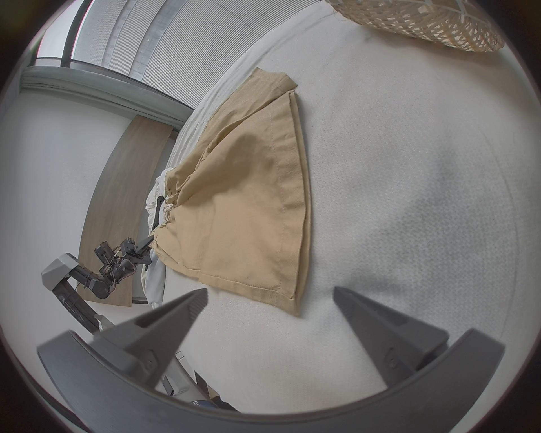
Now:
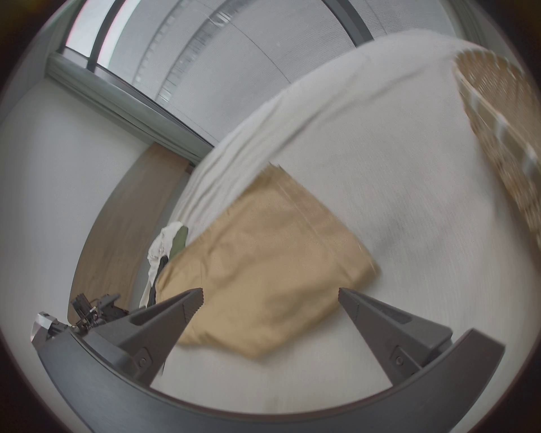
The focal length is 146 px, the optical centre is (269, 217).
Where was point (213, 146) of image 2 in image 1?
[193, 108]
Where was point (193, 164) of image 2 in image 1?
[177, 129]
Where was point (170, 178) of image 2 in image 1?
[157, 145]
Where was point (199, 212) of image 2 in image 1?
[187, 150]
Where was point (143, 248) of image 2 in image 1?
[140, 210]
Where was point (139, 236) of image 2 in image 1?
[136, 200]
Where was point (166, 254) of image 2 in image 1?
[162, 195]
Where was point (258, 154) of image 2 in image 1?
[230, 88]
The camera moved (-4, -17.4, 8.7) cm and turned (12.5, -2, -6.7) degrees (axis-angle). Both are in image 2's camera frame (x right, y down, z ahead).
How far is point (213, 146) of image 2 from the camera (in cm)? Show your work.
Same point in image 1: (193, 108)
Lens distortion: too large to triangulate
Estimated depth: about 121.1 cm
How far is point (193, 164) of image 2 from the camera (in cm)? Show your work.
Same point in image 1: (177, 129)
Lens distortion: too large to triangulate
Estimated depth: about 124.3 cm
